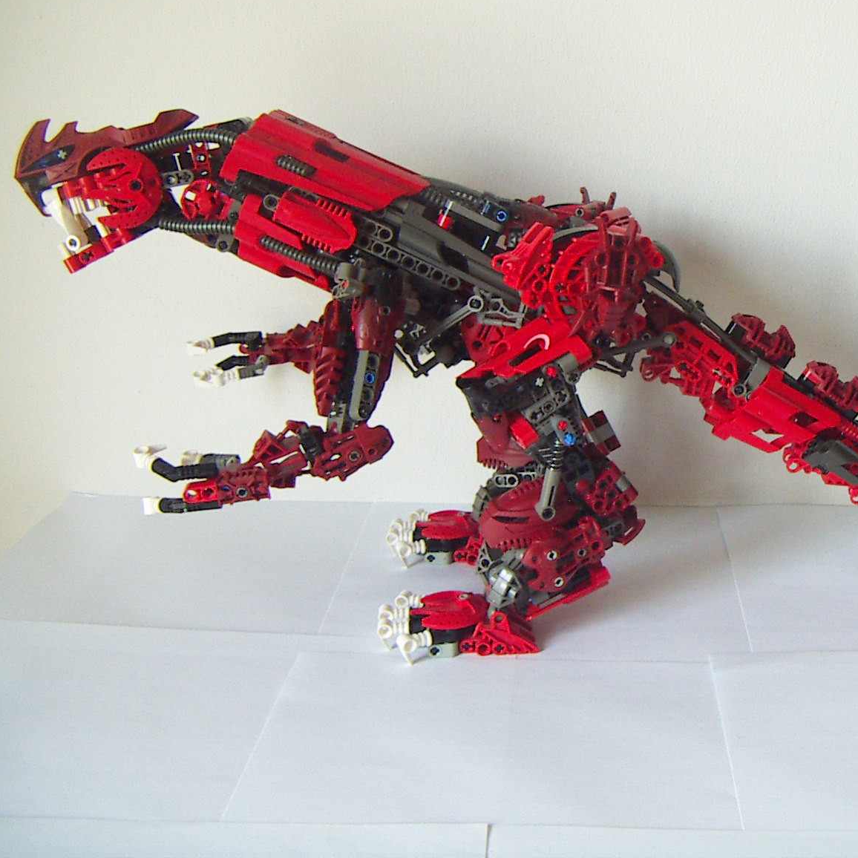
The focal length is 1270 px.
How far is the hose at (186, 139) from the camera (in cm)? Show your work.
Endpoints: (137, 145), (238, 136)
Real span ≈ 5.2 cm
Span in the image = √((238 - 137)² + (145 - 136)²) = 101 px
Depth = focal length × real span / span in the image = 1270 × 5.2 / 101 = 65.4 cm
